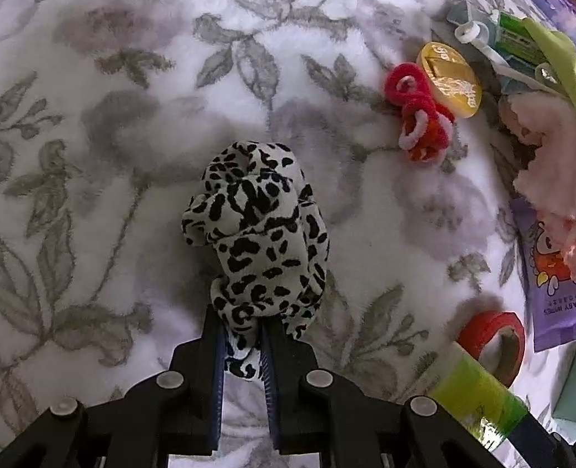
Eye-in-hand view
Looking at the spot at pixel (246,189) and the spot at pixel (492,302), the one further back is the spot at pixel (492,302).
The depth gap between the spot at pixel (142,289) and the farther spot at pixel (421,212) is four centimetres.
Of the two, the spot at pixel (325,129) and the spot at pixel (117,345), the one nearest the camera is the spot at pixel (117,345).
Seen from the camera, the spot at pixel (484,64) lies at a depth of twenty-two centimetres.
The straight-line distance between the spot at pixel (421,212) and the spot at pixel (484,64) is sixteen centimetres.
distance from the spot at pixel (117,345) to the spot at pixel (246,189) is roughly eight centimetres
